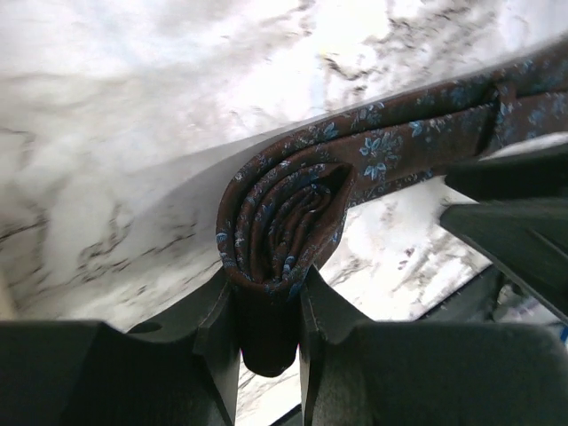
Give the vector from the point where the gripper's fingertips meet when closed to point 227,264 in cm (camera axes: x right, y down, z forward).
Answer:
(-1.3, -0.3, -3.2)

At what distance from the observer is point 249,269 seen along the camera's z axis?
0.407ft

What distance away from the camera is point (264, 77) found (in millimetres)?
142

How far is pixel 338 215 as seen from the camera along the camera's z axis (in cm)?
15.3

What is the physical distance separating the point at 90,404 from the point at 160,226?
0.374ft

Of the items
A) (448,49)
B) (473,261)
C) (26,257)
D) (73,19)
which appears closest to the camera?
(73,19)

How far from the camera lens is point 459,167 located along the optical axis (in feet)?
0.63

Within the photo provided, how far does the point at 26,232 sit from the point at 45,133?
0.117ft

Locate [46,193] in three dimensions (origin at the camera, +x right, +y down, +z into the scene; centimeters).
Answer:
(-8.2, -0.8, 11.8)

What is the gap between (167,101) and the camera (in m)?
0.13

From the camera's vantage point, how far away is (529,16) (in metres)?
0.22

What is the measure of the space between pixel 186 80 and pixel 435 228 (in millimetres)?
218

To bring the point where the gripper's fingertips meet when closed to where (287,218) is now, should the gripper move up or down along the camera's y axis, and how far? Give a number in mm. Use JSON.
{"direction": "up", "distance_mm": 18}

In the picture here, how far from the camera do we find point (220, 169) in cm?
15.0

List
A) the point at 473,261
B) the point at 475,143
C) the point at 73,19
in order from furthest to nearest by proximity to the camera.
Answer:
the point at 473,261 → the point at 475,143 → the point at 73,19

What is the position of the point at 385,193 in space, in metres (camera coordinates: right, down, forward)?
(0.059, -0.015, 0.208)

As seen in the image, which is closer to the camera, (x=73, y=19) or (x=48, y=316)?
(x=73, y=19)

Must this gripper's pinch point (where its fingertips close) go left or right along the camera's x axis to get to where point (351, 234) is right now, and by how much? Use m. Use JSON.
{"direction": "right", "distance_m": 0.047}

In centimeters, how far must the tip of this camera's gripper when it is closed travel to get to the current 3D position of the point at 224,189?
3.8

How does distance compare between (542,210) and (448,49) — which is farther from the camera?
(448,49)

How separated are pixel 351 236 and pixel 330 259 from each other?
0.76 inches

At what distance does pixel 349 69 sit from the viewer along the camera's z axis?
6.40 inches

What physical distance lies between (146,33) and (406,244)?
0.702 feet

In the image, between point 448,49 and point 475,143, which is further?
point 475,143

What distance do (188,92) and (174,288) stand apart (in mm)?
89

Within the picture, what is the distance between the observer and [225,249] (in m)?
0.12

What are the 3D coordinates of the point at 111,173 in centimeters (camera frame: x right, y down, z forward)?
(-6.4, -1.6, 12.6)
